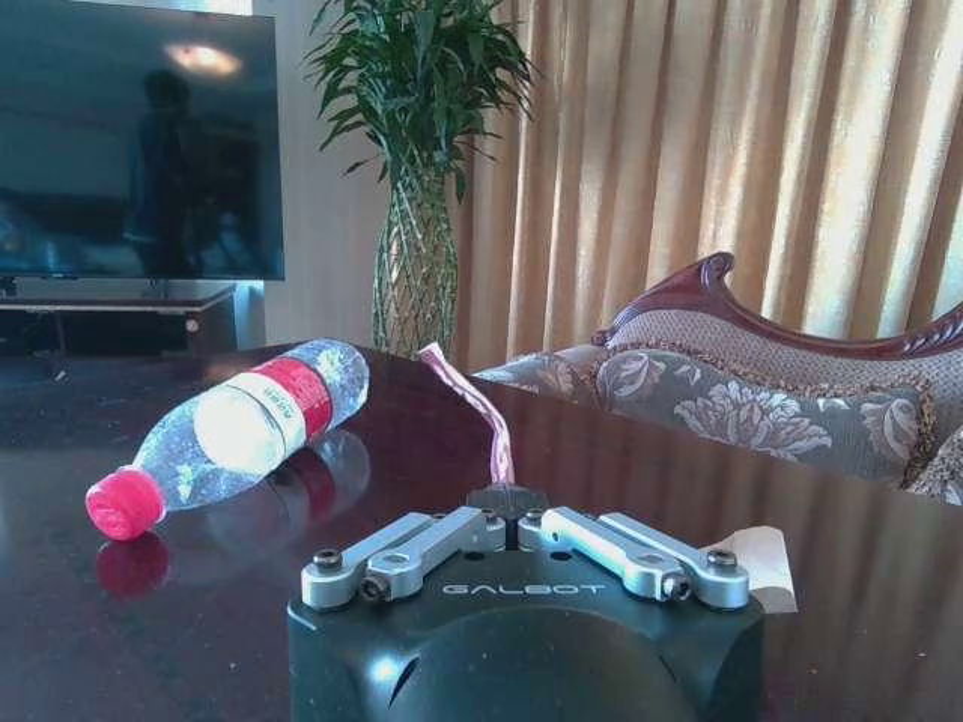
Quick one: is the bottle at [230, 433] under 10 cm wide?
yep
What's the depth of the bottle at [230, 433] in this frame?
32.9 cm
